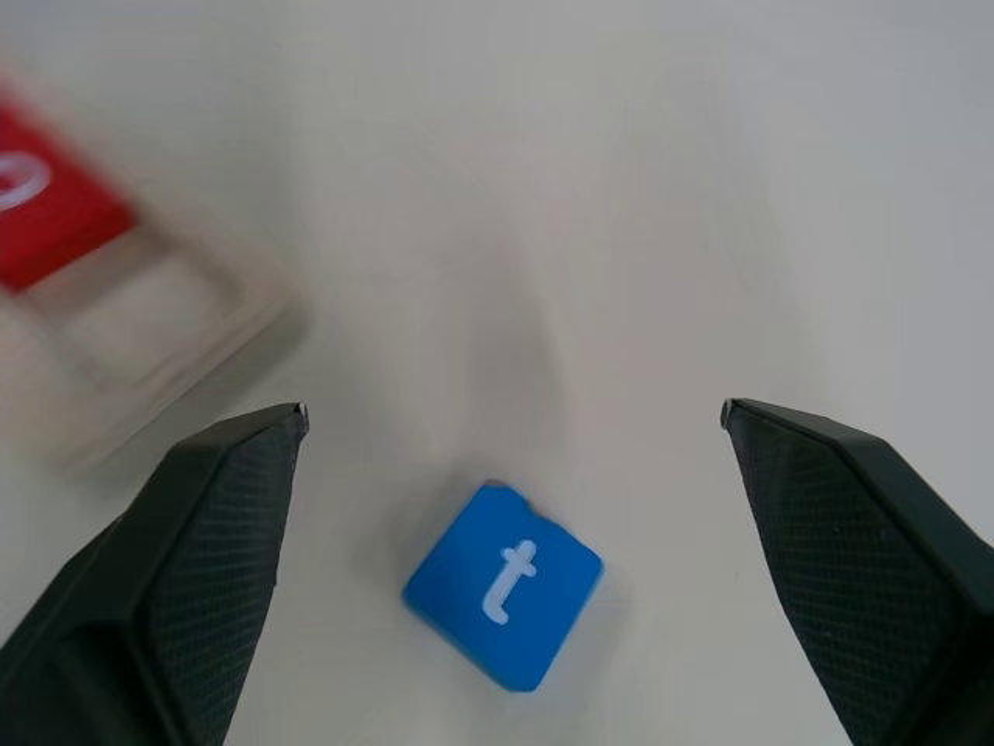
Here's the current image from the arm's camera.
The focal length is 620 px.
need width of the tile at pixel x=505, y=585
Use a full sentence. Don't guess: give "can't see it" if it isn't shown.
To grasp the tile at pixel x=505, y=585, the gripper must open about 33 mm.

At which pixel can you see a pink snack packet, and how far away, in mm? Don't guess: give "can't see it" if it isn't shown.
can't see it

